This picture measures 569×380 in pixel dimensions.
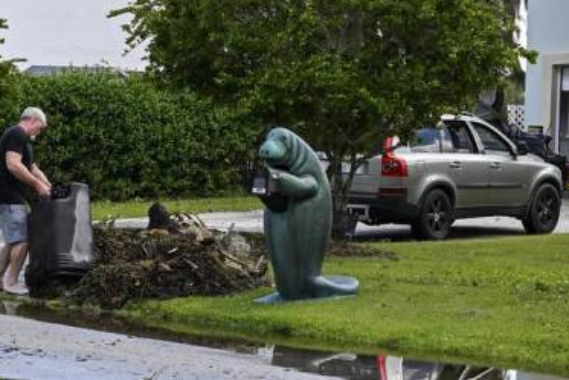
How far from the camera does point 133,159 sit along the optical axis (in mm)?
28264

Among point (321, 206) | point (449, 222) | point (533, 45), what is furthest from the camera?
point (533, 45)

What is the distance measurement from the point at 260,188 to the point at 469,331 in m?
2.29

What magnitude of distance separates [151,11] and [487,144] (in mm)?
5551

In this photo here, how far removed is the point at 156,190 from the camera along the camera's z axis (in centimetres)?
2874

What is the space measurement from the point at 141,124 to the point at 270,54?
982cm

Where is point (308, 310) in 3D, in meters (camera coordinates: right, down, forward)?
(0.20, 0.99, 14.45)

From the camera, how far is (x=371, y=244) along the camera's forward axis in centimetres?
2038

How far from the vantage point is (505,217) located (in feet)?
81.6

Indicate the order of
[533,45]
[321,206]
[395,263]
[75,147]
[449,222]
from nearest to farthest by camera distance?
[321,206] < [395,263] < [449,222] < [75,147] < [533,45]

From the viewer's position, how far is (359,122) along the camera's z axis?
63.6 feet

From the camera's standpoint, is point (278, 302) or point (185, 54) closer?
point (278, 302)

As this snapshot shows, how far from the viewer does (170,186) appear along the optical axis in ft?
94.9

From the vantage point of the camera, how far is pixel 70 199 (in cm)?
1583

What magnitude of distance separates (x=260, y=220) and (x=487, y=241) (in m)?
4.37

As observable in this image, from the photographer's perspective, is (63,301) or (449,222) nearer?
(63,301)

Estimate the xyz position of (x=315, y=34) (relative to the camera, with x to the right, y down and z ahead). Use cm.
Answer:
(33, -170, 1904)

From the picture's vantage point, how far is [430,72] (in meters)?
18.9

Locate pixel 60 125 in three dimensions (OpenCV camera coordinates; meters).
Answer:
(-3.48, -1.00, 27.49)

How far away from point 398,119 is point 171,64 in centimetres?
258

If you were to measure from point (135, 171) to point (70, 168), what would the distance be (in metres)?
1.24

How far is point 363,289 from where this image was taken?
15.9 meters

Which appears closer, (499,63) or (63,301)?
(63,301)
